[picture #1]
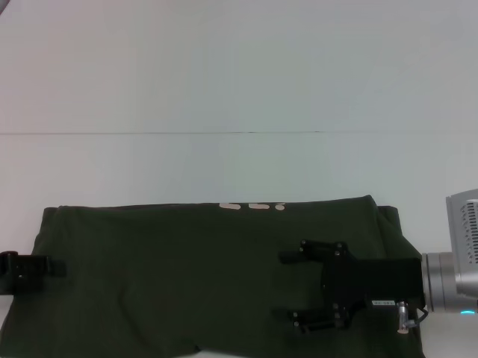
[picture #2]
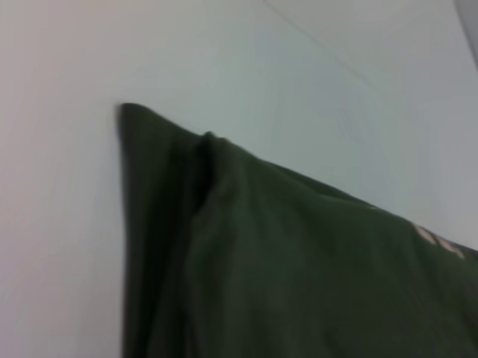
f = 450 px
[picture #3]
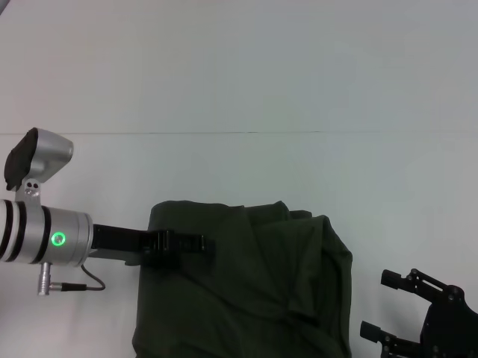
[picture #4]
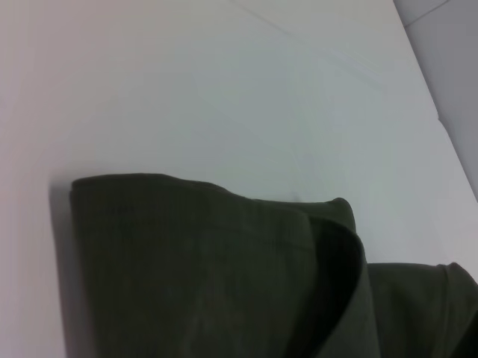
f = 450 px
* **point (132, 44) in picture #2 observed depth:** 11 in
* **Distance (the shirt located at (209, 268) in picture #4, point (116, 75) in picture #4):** 5 in
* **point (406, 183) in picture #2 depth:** 19 in
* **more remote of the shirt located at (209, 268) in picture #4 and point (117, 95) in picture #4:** point (117, 95) in picture #4
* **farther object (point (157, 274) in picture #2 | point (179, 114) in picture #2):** point (179, 114) in picture #2
